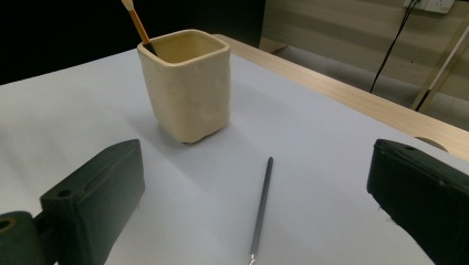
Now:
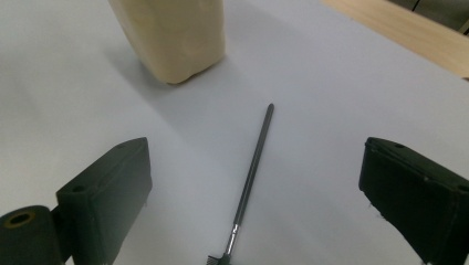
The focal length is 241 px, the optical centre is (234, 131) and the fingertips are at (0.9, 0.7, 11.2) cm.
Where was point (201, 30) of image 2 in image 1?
[215, 101]
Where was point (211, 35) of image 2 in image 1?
[222, 106]
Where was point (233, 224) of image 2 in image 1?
[249, 254]
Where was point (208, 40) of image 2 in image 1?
[219, 109]
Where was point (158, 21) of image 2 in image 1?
[187, 93]
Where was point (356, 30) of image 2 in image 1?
[329, 103]
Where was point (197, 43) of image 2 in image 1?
[211, 111]
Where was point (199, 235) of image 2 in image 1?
out of view
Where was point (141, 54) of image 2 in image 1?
[164, 119]
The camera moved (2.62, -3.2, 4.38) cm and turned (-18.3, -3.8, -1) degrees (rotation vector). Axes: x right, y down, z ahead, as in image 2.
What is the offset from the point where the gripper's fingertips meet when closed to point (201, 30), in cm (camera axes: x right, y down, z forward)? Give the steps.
Same point in image 1: (215, 101)
Lens distortion: small
Without the rotation = (215, 101) rotated by (18.3, 3.8, 1) degrees = (231, 17)
Parallax in x = 231 - 201 = 30 px
Pixels from centre = 231 - 234 = -3 px
Depth = (focal length * move right - pixels from centre * move ahead) / parallax = (241 * 2.62 - (-3) * 4.38) / 30 = (631.42 - (-13.14)) / 30 = 644.56 / 30 = 21.5 cm
Right of the camera = (x - centre x) * depth / focal length = (201 - 234) * 21.5 / 241 = -2.9 cm
Down from the camera = (y - centre y) * depth / focal length = (30 - 131) * 21.5 / 241 = -9.0 cm
From the fingertips = (right, down, depth) - fingertips = (-2.9, -9.0, 21.5) - (0.9, 0.7, 11.2) = (-3.8, -9.7, 10.3) cm
Would closing now pinch that exact spot? no
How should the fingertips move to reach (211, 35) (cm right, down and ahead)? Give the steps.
Same point in image 1: (222, 106)
Lens distortion: small
Without the rotation = (222, 106) rotated by (18.3, 3.8, 1) degrees = (239, 23)
Parallax in x = 239 - 211 = 28 px
Pixels from centre = 239 - 234 = 5 px
Depth = (focal length * move right - pixels from centre * move ahead) / parallax = (241 * 2.62 - 5 * 4.38) / 28 = (631.42 - 21.9) / 28 = 609.52 / 28 = 21.8 cm
Right of the camera = (x - centre x) * depth / focal length = (211 - 234) * 21.8 / 241 = -2.1 cm
Down from the camera = (y - centre y) * depth / focal length = (35 - 131) * 21.8 / 241 = -8.7 cm
From the fingertips = (right, down, depth) - fingertips = (-2.1, -8.7, 21.8) - (0.9, 0.7, 11.2) = (-3.0, -9.4, 10.6) cm
Would closing now pinch that exact spot? no
